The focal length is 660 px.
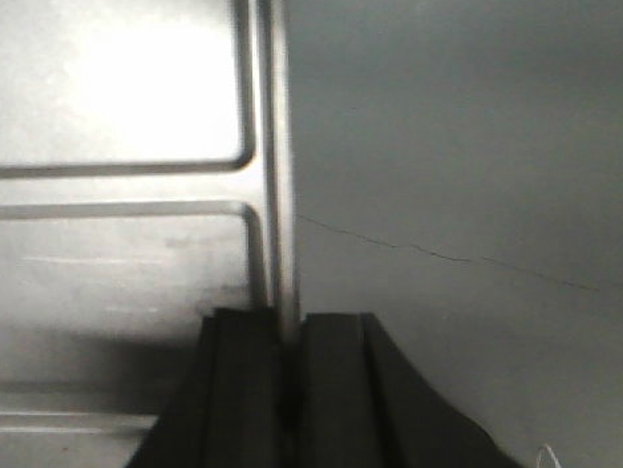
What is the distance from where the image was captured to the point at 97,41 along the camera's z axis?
113 millimetres

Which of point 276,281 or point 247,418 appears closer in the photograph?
point 247,418

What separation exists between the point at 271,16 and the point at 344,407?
0.205 feet

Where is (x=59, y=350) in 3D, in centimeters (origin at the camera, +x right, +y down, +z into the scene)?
(-5.2, 2.4, 13.5)

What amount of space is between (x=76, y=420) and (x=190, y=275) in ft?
0.127

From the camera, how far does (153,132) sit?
11.6 centimetres

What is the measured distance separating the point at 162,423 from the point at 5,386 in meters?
0.071

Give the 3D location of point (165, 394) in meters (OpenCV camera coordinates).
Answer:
(-0.029, 0.031, 0.130)

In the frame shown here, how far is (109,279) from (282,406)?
53mm

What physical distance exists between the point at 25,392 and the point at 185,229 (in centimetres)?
5.0

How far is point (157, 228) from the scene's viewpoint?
12.6 centimetres

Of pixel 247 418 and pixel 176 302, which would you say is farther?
pixel 176 302

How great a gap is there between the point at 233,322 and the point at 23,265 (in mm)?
50

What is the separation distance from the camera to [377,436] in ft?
0.288

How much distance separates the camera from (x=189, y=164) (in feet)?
0.384

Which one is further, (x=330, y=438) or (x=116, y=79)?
(x=116, y=79)

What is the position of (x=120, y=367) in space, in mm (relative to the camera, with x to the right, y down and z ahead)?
(-39, 27, 136)

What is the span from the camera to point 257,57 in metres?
0.109

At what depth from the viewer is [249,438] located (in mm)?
82

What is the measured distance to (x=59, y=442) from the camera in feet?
0.447

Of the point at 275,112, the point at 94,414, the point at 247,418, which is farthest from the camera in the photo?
the point at 94,414

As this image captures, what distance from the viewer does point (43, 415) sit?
0.137 metres

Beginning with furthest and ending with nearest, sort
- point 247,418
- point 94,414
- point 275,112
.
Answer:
1. point 94,414
2. point 275,112
3. point 247,418
